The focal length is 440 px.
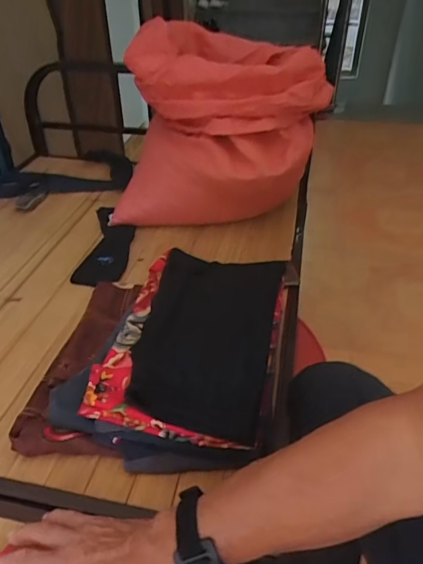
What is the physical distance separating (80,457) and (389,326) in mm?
1027

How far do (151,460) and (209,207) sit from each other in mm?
545

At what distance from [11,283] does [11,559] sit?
52.8cm

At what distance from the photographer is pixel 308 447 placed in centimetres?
34.0

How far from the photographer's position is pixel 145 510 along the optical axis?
0.483 metres

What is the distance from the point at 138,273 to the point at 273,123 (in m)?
0.383

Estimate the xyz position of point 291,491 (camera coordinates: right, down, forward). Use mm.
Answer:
(60, 158, 333)

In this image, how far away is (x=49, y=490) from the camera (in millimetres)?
499

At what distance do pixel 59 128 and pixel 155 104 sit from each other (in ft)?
1.784

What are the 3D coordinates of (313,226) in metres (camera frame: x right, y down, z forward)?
(0.361, -0.198, 1.565)

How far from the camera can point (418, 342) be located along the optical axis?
124.0 cm

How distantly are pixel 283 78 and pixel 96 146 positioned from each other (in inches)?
32.31

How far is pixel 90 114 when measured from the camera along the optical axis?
1.397m

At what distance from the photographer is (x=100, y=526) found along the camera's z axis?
1.359ft

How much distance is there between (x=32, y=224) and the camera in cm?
100.3

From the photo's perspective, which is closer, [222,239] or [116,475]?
[116,475]

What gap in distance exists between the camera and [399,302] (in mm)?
1349

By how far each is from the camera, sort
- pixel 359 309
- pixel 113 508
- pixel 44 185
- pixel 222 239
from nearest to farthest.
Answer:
pixel 113 508 → pixel 222 239 → pixel 44 185 → pixel 359 309

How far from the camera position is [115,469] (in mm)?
512

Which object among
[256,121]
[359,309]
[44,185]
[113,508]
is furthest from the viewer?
[359,309]

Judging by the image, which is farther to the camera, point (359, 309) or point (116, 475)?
point (359, 309)

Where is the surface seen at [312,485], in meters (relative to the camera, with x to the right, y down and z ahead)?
(0.076, 0.152, 0.329)

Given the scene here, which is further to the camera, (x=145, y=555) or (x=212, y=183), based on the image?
(x=212, y=183)
